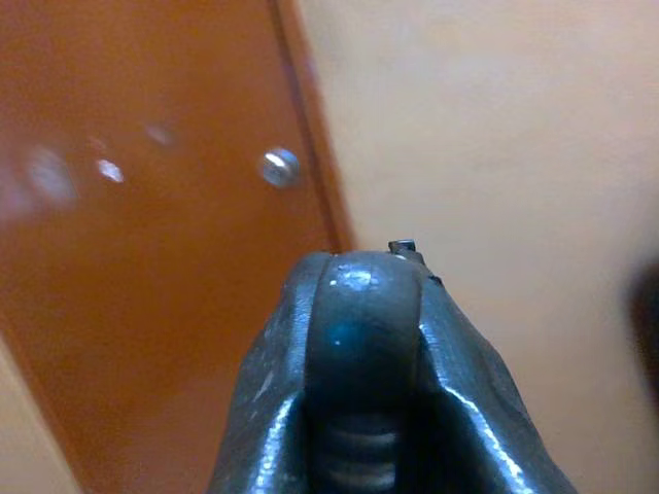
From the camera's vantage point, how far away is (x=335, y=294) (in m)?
0.061

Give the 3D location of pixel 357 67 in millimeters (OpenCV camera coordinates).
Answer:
(39, -265, 642)

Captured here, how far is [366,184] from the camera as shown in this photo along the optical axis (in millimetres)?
701

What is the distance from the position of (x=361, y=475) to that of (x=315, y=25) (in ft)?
2.232

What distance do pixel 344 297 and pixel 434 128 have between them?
2.067 ft

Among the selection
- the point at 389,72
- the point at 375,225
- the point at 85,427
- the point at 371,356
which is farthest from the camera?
the point at 85,427

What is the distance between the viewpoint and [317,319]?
0.061m

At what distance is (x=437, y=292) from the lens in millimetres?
70

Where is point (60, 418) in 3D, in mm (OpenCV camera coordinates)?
(-578, 376, 893)

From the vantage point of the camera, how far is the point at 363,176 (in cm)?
69.7

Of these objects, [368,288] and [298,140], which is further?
[298,140]

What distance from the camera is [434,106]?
633mm

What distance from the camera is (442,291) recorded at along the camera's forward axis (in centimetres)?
7.3

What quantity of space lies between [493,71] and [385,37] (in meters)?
0.163

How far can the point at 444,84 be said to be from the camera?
0.619 metres

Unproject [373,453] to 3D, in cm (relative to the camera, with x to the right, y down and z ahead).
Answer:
(0.6, 3.0, 6.0)

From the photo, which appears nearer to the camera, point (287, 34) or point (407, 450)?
point (407, 450)

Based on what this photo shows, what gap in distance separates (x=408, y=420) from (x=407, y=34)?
0.644 m

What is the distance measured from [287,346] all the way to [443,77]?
63.1 cm

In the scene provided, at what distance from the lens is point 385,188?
0.695m

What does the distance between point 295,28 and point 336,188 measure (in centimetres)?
25.4

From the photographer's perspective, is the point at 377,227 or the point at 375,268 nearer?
the point at 375,268

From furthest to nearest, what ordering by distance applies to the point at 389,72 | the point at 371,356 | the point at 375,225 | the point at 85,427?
the point at 85,427
the point at 375,225
the point at 389,72
the point at 371,356
